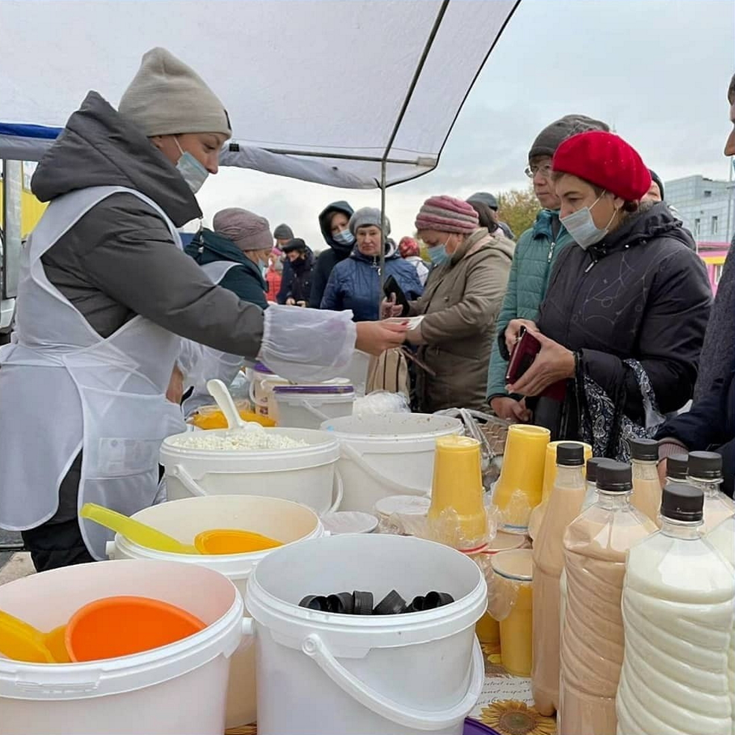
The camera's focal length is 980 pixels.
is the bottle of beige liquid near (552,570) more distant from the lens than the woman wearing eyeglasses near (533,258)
No
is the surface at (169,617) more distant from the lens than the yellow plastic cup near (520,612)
No
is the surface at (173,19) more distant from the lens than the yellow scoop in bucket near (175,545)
Yes
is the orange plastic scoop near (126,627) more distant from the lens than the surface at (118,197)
No
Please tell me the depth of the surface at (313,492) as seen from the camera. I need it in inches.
I'd say 57.8 in.
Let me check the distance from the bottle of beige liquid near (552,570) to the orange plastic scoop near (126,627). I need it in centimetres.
I'd say 45.8 cm.
